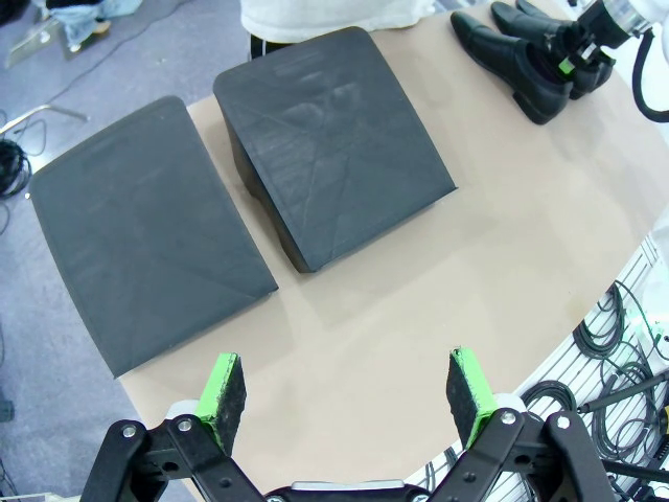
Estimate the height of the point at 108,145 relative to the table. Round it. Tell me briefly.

It's 0.12 m up.

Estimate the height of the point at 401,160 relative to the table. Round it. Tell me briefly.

Its height is 0.07 m.

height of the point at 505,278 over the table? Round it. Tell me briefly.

It's 0.00 m up.

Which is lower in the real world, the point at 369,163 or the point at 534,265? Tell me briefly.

It's the point at 534,265.

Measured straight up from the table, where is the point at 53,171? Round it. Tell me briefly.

Its height is 0.12 m.

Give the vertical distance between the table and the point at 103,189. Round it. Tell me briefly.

It's 0.11 m up.

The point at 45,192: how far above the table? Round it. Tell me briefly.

It's 0.11 m up.

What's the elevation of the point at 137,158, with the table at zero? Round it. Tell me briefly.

It's 0.11 m up.

